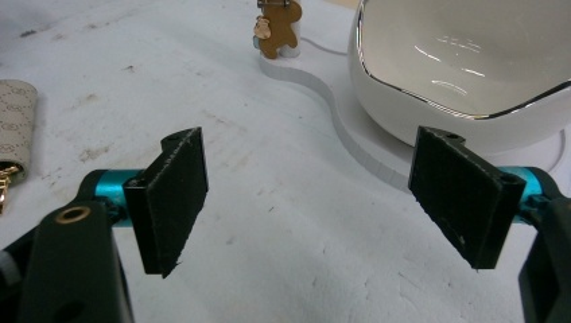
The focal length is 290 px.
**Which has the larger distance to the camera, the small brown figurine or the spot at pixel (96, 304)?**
The small brown figurine

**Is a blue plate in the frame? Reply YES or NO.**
NO

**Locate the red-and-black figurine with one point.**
Not in view

